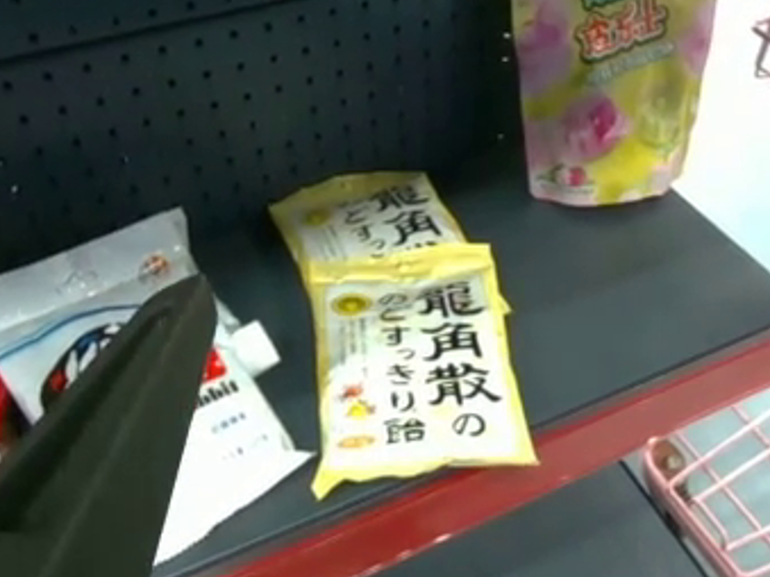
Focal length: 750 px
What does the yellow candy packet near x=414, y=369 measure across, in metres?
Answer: 0.121 m
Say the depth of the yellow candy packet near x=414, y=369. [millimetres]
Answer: 473 mm
